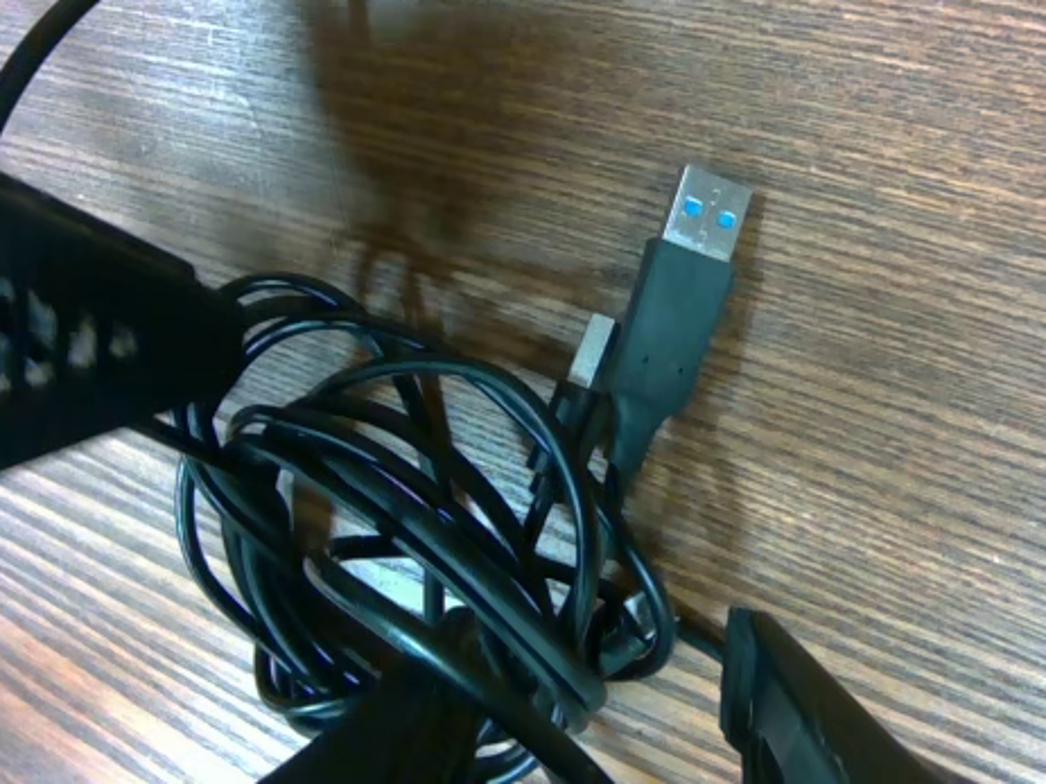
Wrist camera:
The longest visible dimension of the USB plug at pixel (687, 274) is 5 cm.
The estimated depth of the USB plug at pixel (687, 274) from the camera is 12 cm.
